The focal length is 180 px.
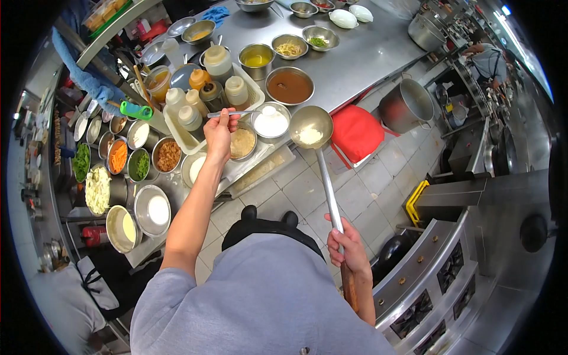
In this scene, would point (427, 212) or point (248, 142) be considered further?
point (427, 212)

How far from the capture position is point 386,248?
1.29 metres

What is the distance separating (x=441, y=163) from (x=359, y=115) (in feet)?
4.70

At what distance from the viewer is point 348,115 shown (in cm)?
108.8

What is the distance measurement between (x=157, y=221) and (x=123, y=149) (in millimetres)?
313

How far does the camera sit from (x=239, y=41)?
62.4 cm

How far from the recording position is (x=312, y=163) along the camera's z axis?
151.4cm

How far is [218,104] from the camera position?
0.46m

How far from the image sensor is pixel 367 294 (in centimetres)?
32.8

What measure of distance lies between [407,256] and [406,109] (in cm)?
95.3

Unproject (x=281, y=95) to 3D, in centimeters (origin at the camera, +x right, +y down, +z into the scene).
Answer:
(-1.6, -28.4, 57.3)

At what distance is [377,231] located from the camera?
4.844ft

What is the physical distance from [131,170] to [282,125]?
24.00 inches

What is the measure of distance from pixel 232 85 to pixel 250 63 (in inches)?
11.20

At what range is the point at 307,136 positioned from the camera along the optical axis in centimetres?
51.2

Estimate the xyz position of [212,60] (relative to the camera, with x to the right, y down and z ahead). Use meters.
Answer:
(-0.194, -0.312, 0.377)

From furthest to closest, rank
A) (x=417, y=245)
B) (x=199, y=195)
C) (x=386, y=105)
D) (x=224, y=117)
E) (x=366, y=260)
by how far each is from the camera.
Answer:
1. (x=386, y=105)
2. (x=417, y=245)
3. (x=224, y=117)
4. (x=199, y=195)
5. (x=366, y=260)

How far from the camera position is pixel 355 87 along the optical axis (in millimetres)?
668

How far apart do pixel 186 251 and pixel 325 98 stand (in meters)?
0.69

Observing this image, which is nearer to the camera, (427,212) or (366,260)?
(366,260)

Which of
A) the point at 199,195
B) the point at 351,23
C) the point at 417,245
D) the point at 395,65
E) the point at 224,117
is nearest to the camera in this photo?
the point at 199,195

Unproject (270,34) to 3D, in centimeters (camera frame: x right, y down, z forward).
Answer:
(-7.7, -69.8, 67.3)

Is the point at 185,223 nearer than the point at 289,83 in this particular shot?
Yes
